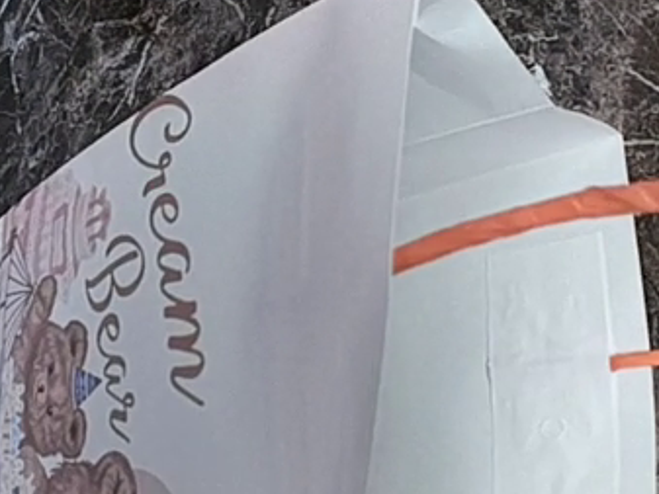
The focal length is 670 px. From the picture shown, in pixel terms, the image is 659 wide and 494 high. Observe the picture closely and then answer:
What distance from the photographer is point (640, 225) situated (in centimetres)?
29.3

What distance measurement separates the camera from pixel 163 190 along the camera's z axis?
16.7 cm

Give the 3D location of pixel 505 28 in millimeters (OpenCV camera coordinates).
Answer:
(95, -120, 345)

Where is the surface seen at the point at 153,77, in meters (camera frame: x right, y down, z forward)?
(-0.112, -0.111, 0.415)

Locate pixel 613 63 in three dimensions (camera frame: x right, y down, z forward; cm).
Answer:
(14.5, -9.7, 31.9)

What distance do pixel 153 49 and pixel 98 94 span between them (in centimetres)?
4.8

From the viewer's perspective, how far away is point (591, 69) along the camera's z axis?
1.057 feet

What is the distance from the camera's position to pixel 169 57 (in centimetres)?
41.6

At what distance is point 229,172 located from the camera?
0.148 m

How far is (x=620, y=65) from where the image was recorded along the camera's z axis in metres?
0.318

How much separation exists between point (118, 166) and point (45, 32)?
0.353 metres

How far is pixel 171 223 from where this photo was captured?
161 mm

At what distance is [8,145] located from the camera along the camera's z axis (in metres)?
0.447

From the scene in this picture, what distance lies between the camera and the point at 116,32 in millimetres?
441
